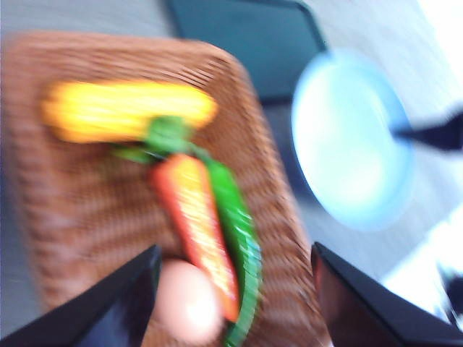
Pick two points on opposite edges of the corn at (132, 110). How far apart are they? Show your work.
Physical span ~ 15.1 cm
Endpoints: (43, 113), (216, 108)
Apparent span = sqrt((216 - 43)**2 + (113 - 108)**2) = 173 px
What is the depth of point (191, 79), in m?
0.320
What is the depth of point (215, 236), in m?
0.271
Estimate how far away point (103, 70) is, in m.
0.264
